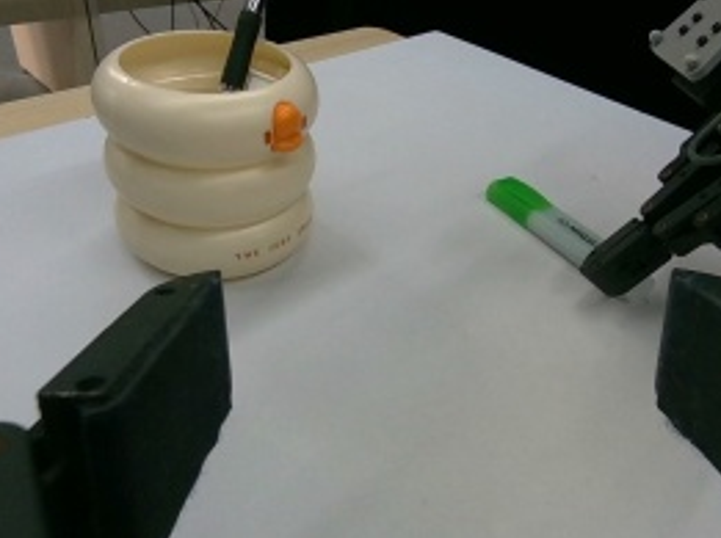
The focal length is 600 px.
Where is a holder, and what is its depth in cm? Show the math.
Location: (205, 166)
Edges: (107, 161), (314, 147)
Apparent size = √((314 - 107)² + (161 - 147)²) = 207 px
Physical size ≈ 9.6 cm
Distance from the camera = focal length × physical size / apparent size = 600 × 9.6 / 207 = 27.8 cm
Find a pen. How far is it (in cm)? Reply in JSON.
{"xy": [241, 37], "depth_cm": 28.5}
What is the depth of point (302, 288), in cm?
31.0
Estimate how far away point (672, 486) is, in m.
0.243
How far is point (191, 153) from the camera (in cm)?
25.6
